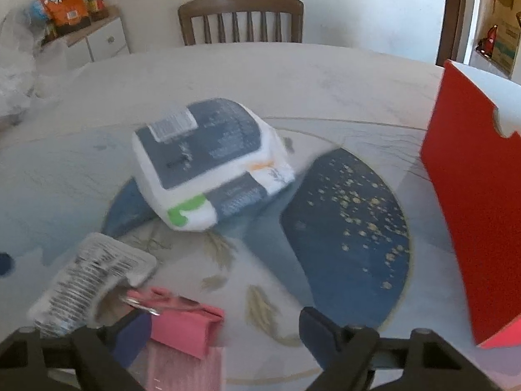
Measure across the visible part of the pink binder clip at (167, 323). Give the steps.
Physical size ≈ 2.8 cm
Edges: (160, 342), (179, 296)
Size in pixels = √((179 − 160)² + (342 − 296)²) = 50 px
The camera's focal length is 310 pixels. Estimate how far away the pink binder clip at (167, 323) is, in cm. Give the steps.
Depth = focal length × physical size / size in pixels = 310 × 2.8 / 50 = 17.4 cm
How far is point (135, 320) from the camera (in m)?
0.114
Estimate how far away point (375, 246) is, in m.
0.208
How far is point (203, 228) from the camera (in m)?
0.217
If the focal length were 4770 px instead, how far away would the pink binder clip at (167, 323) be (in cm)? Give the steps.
Depth = focal length × physical size / size in pixels = 4770 × 2.8 / 50 = 267.1 cm
